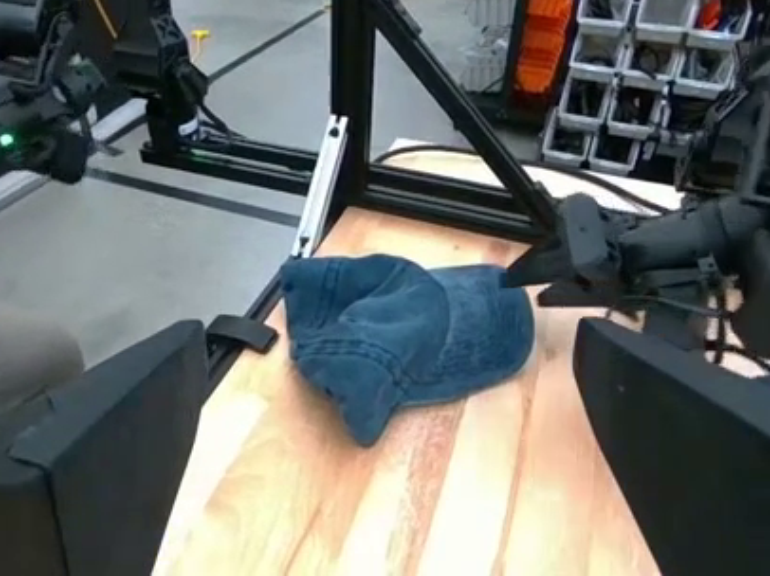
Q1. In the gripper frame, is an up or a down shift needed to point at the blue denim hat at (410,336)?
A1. down

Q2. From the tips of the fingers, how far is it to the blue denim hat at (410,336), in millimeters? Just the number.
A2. 351

